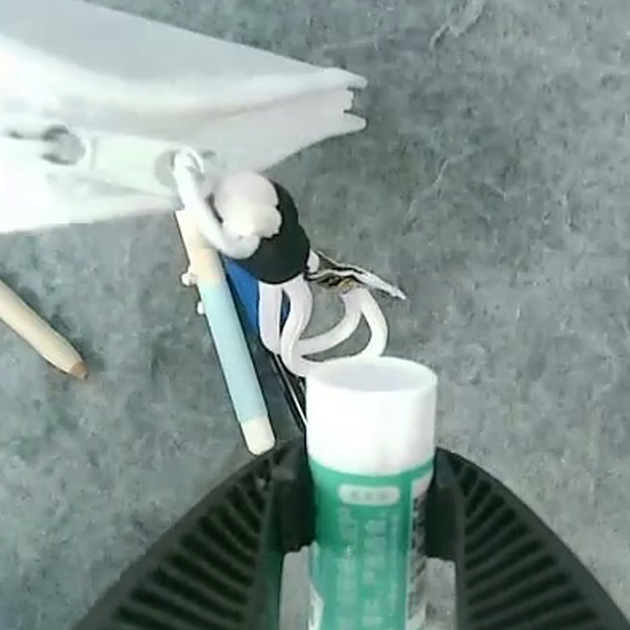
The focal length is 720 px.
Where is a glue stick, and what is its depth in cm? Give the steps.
Position in the image: (370, 405)
Edges: (311, 545), (423, 545)
Apparent size = 423 − 311 = 112 px
Physical size ≈ 1.9 cm
Depth = focal length × physical size ÷ apparent size = 720 × 1.9 ÷ 112 = 12.2 cm
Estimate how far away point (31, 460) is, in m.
0.296
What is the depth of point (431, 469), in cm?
12.0
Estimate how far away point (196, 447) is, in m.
0.295
